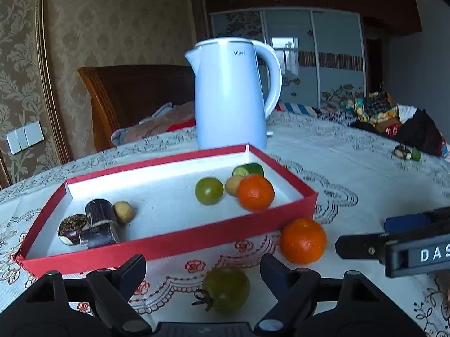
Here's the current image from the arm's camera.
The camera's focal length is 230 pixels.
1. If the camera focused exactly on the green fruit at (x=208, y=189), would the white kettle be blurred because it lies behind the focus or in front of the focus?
behind the focus
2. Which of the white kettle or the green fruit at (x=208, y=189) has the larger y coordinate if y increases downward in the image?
the green fruit
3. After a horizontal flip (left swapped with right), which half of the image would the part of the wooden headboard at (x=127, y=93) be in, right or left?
right
